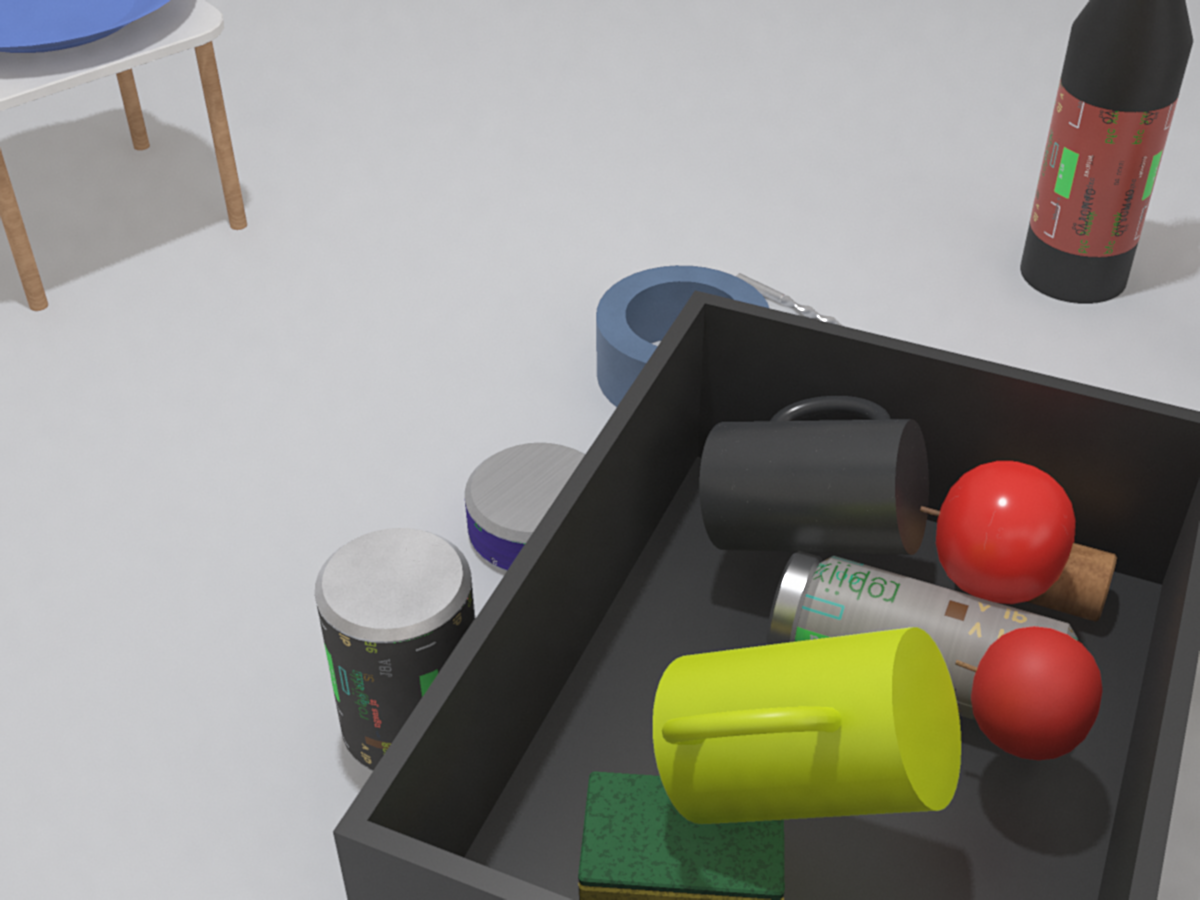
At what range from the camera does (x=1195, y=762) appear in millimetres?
747

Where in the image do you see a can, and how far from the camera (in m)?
[389, 628], 0.672 m

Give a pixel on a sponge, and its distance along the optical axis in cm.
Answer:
(671, 848), 66.8 cm

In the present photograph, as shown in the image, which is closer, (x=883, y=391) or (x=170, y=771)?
(x=170, y=771)

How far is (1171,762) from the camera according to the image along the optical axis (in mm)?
600

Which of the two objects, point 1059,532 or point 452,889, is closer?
point 452,889

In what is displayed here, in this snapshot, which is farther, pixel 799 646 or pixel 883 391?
pixel 883 391

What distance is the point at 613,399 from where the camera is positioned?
3.155 feet

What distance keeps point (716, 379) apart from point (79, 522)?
391mm

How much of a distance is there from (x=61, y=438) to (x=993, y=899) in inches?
24.61

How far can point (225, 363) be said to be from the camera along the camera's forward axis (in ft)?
3.286

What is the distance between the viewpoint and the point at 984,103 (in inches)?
49.97

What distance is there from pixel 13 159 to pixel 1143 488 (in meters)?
0.914

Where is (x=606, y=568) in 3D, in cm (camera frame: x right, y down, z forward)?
(0.4, 6.4, 80.0)

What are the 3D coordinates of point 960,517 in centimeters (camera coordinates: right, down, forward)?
(18.1, 3.4, 74.0)

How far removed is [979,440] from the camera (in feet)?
2.708

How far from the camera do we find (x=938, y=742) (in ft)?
2.034

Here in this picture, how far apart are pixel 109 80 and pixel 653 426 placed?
75.3 cm

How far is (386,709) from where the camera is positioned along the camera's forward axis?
2.308 ft
